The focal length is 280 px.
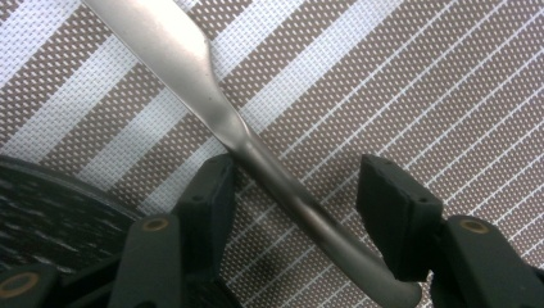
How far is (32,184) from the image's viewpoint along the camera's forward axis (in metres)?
0.08

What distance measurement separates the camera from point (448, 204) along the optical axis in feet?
0.40

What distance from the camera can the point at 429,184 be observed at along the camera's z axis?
0.12 meters

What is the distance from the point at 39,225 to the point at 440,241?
0.377 ft

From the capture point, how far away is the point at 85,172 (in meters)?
0.10

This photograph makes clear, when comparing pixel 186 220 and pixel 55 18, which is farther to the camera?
pixel 55 18

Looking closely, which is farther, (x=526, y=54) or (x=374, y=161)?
(x=526, y=54)

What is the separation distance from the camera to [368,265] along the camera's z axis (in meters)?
0.11

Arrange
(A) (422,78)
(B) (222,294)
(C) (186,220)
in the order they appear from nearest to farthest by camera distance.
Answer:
(C) (186,220)
(B) (222,294)
(A) (422,78)

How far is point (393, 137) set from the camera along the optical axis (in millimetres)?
111

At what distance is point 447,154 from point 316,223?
6.2 centimetres

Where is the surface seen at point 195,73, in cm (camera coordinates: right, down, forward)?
(-2.6, -2.8, 9.6)

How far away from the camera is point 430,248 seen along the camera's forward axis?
68 mm

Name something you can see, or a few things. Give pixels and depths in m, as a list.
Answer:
- black plate (51, 212): 0.084 m
- striped placemat (384, 82): 0.105 m
- knife (257, 159): 0.105 m

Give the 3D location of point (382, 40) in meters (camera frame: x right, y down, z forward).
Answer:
(0.041, -0.042, 0.102)

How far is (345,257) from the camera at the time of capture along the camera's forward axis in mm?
116

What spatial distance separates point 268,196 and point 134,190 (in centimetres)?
5.1

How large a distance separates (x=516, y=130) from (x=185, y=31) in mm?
138
